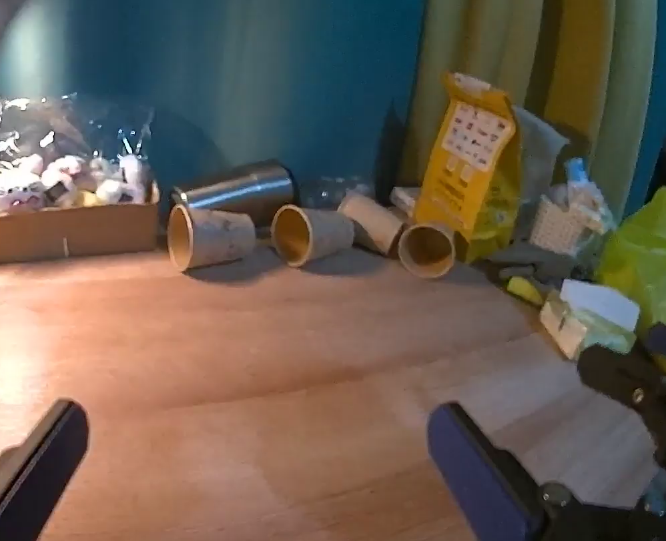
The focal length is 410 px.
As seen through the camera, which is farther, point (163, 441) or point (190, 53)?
point (190, 53)

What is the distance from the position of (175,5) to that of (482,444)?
21.31 inches

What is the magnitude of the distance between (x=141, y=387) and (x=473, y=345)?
0.340m

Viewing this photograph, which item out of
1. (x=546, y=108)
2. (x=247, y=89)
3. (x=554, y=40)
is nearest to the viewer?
(x=247, y=89)

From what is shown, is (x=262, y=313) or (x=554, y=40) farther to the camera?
(x=554, y=40)

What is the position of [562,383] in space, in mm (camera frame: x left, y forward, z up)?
(-270, 405, -122)

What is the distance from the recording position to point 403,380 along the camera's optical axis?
362mm

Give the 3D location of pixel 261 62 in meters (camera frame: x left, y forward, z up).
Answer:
(0.088, 0.508, 0.289)

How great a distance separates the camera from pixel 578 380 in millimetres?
415

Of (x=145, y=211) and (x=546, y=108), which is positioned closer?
(x=145, y=211)

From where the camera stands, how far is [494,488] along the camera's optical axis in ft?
0.252

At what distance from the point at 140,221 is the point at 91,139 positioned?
12.8 cm

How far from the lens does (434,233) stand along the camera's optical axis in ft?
1.762

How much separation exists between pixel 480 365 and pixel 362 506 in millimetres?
216

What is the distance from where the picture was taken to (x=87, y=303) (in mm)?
343

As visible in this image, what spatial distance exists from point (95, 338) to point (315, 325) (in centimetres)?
21.1

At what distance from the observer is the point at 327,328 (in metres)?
0.403

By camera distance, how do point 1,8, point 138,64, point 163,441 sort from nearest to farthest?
point 163,441
point 1,8
point 138,64

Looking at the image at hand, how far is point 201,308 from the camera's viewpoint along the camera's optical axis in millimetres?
384

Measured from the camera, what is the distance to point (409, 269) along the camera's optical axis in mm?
543

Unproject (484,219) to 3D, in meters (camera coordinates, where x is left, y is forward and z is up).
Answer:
(-0.227, 0.574, 0.076)

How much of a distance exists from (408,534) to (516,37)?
775 millimetres

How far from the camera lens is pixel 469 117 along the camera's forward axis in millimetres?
576
